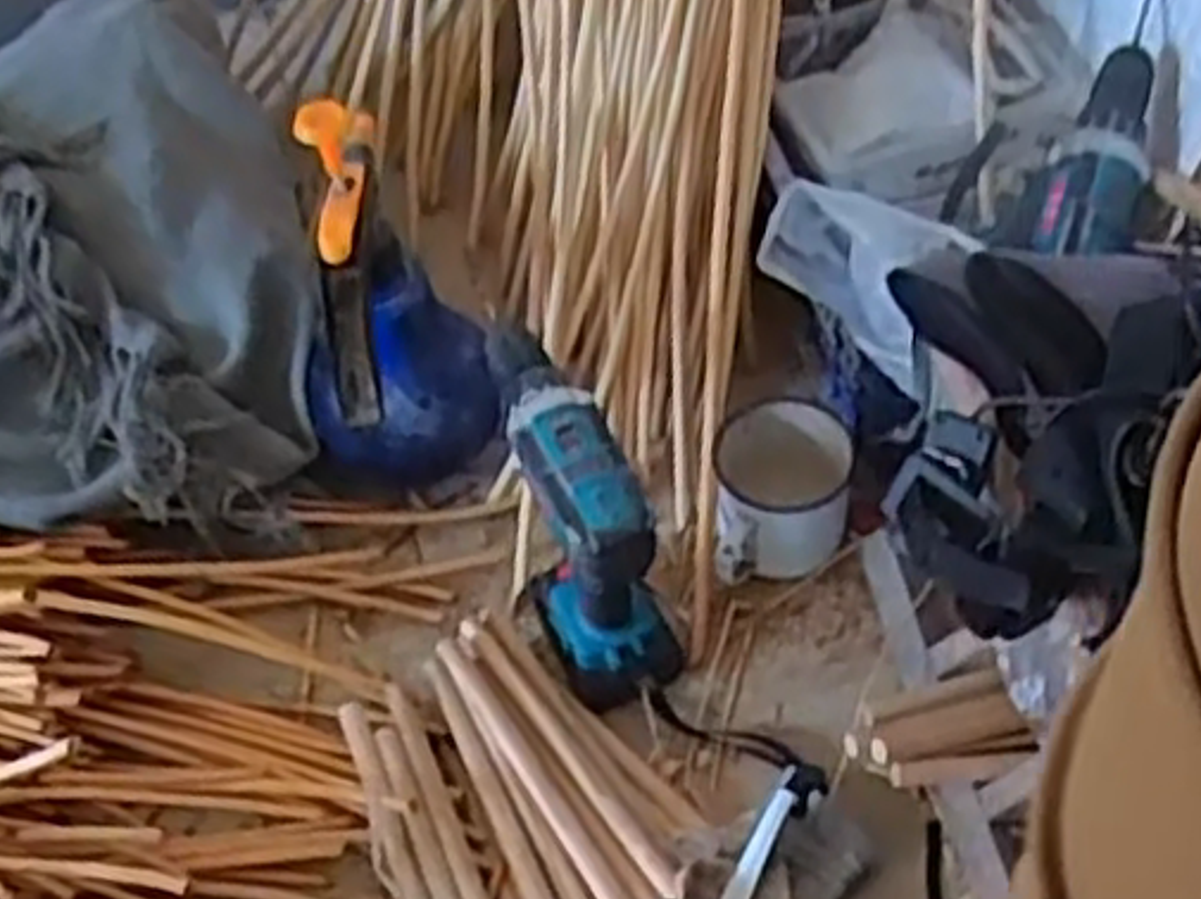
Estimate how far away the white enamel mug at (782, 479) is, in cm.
102.1
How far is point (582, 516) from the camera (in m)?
0.895
